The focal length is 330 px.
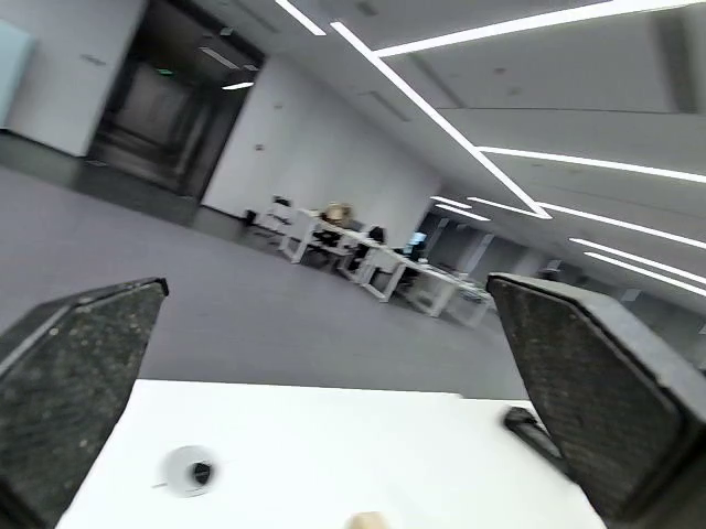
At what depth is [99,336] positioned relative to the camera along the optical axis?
0.065m

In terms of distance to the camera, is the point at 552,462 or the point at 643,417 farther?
the point at 552,462

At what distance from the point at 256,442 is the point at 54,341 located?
0.399 metres

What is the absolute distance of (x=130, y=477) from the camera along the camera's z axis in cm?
29.6

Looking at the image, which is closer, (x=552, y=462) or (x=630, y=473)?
(x=630, y=473)

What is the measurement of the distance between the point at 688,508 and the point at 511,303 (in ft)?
0.151

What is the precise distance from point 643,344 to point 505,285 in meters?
0.033

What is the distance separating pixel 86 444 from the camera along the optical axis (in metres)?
0.062

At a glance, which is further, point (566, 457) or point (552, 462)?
point (552, 462)

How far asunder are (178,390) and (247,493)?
0.158 metres

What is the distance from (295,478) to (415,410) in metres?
0.347

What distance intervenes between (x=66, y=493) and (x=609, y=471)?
90 mm

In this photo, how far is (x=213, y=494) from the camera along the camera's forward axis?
0.317 m

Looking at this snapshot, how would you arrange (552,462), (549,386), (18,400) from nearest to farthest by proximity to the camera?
(18,400), (549,386), (552,462)

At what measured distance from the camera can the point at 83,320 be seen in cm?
6.1

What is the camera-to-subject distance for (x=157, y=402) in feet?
1.272

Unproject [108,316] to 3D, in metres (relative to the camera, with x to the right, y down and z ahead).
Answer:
(-0.048, 0.009, 0.068)

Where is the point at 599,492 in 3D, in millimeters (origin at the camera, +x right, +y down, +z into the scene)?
(43, 37, 56)

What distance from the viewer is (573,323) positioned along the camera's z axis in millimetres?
61

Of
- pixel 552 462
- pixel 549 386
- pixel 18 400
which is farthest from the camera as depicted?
pixel 552 462

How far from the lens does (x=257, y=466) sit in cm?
36.9

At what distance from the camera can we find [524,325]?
0.251 feet

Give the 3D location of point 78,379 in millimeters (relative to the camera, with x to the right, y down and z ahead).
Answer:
(-47, 19, 60)
